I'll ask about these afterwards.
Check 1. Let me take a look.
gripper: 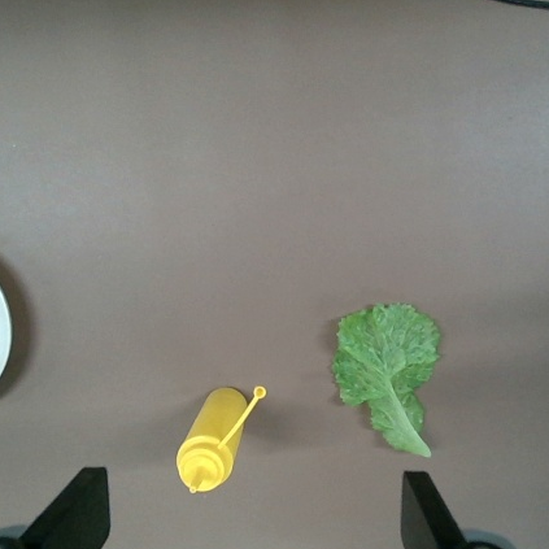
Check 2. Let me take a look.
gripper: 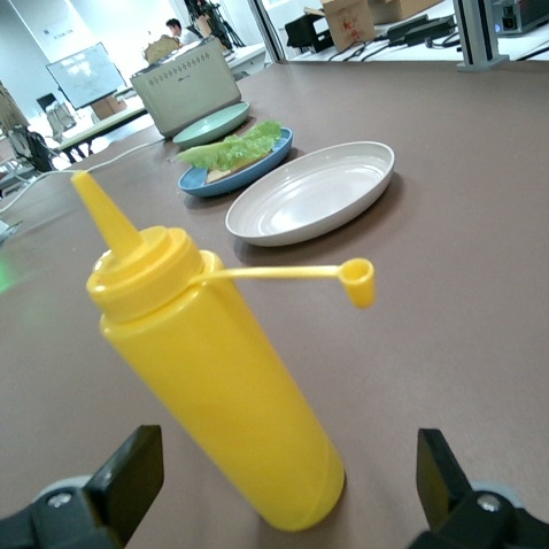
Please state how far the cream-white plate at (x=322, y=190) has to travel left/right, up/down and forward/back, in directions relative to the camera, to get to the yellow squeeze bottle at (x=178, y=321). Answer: 44 millimetres left, then 116 millimetres down, then 377 millimetres back
